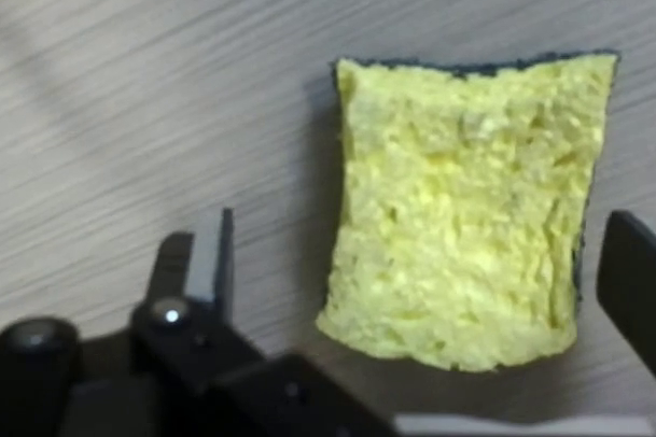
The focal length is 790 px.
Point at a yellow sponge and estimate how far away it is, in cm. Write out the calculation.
Pixel: (470, 146)
Edges: (343, 197), (583, 215)
Span in pixels = sqrt((583 - 343)^2 + (215 - 197)^2) = 241 px
Physical span: about 4.5 cm
Distance = focal length * physical span / span in pixels = 790 * 4.5 / 241 = 14.8 cm
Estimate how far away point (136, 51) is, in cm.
16.6
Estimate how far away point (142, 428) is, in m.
0.117
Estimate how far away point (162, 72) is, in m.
0.168
